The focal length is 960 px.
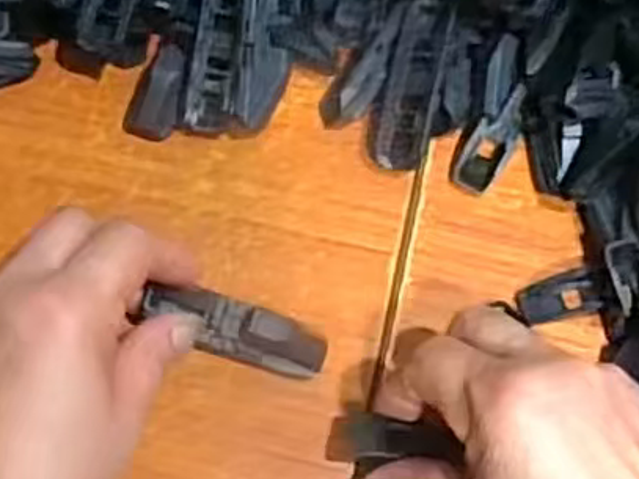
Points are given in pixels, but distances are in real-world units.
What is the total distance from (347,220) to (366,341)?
55mm

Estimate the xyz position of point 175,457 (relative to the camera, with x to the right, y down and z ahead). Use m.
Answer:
(-0.056, 0.084, 0.363)

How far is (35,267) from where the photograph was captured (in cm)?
31.5

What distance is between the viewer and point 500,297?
0.404 m

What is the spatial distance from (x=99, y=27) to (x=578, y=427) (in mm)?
247

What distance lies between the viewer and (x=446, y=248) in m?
0.411

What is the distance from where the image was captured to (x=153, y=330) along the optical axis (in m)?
0.343

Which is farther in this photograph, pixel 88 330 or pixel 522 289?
pixel 522 289

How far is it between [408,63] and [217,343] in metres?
0.148

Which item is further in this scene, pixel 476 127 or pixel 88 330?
pixel 476 127

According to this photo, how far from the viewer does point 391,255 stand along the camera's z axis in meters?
0.408

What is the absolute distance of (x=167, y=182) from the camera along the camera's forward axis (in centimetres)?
40.9

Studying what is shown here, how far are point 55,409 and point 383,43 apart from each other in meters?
0.221

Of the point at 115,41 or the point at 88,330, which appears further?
the point at 115,41

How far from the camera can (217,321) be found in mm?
368

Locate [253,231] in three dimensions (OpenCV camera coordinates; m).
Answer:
(-0.028, -0.003, 0.405)

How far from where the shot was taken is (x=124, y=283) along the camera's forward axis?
31.6 centimetres

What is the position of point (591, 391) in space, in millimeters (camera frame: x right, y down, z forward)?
(84, 47, 304)

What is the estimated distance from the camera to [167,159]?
1.359 ft

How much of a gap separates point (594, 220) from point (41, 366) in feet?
0.789

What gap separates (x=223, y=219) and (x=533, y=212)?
0.132m
